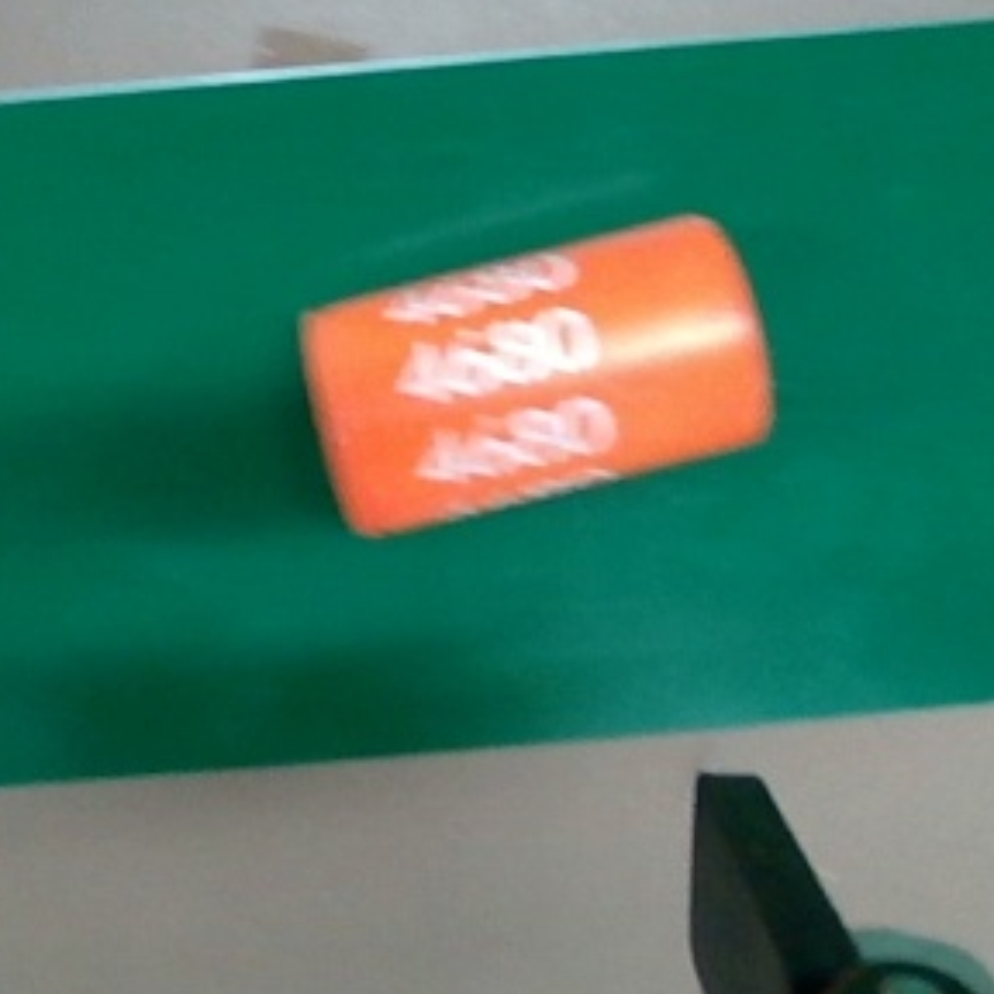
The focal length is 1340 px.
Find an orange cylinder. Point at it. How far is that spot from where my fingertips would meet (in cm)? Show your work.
Where the fingertips would meet: at (314, 809), depth: about 16.4 cm
Orange cylinder: at (526, 377), depth: about 24.4 cm
Ahead = object depth - fingertip depth = 24.4 - 16.4 = 8.0 cm
Right of the fingertips: about 3.3 cm
Down from the fingertips: about -5.0 cm
Straight-line distance = sqrt(ahead^2 + right^2 + down^2) = sqrt(8.0^2 + 3.3^2 + (-5.0)^2) = 10.0 cm
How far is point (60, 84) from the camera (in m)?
0.342
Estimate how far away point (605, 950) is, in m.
0.375
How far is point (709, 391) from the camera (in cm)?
24.7
